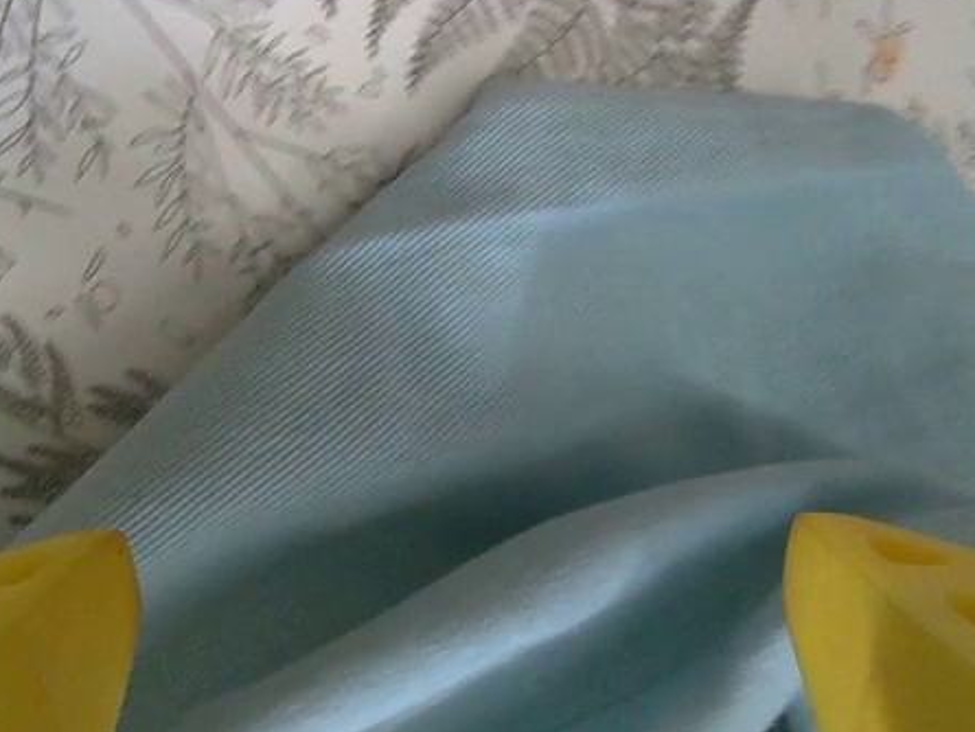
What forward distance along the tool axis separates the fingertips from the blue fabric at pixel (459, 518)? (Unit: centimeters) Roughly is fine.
6 centimetres
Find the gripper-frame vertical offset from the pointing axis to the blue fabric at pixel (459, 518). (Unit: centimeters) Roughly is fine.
down 5 centimetres
